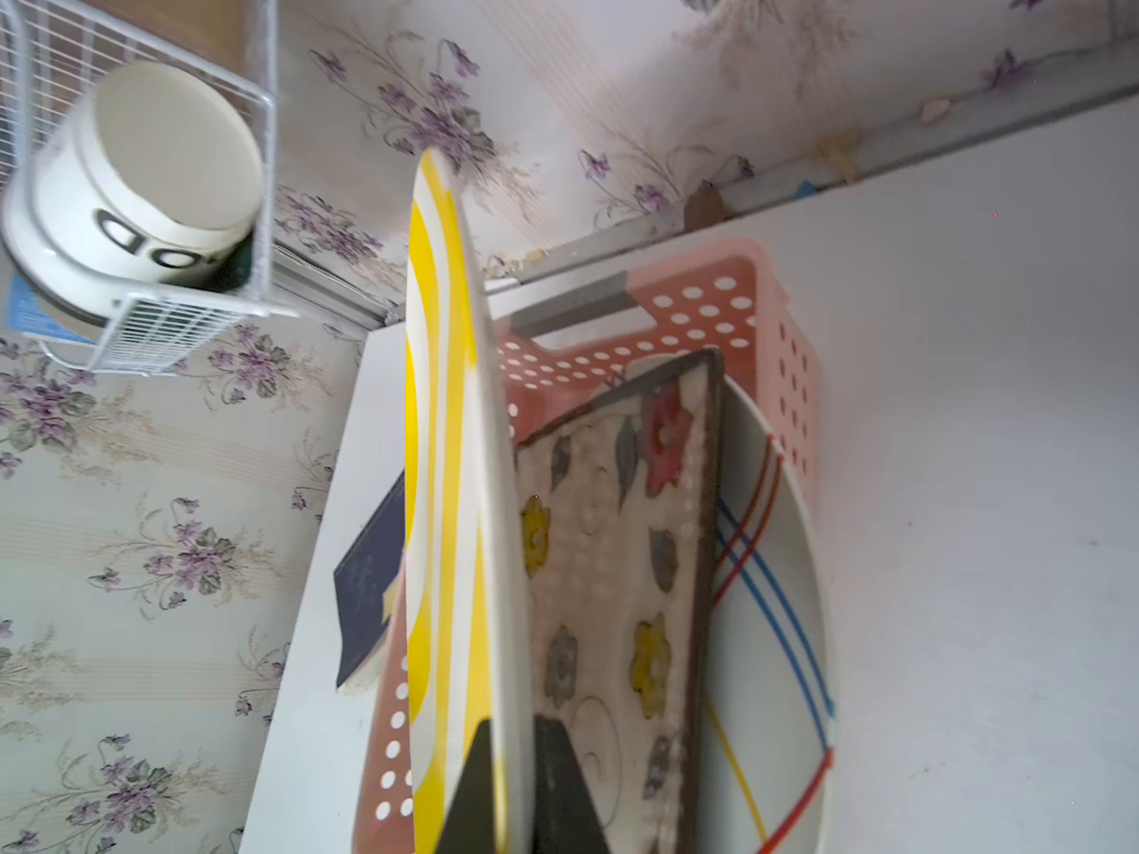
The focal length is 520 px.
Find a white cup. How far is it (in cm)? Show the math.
Position in the image: (146, 195)
Opposite edges: (88, 267), (217, 93)
Span in pixels = √((217 − 88)² + (267 − 93)²) = 217 px
True span ≈ 8.9 cm
Distance = focal length × true span ÷ span in pixels = 520 × 8.9 ÷ 217 = 21.3 cm
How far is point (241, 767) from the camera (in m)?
0.614
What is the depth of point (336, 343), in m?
0.679
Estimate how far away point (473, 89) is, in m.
0.333
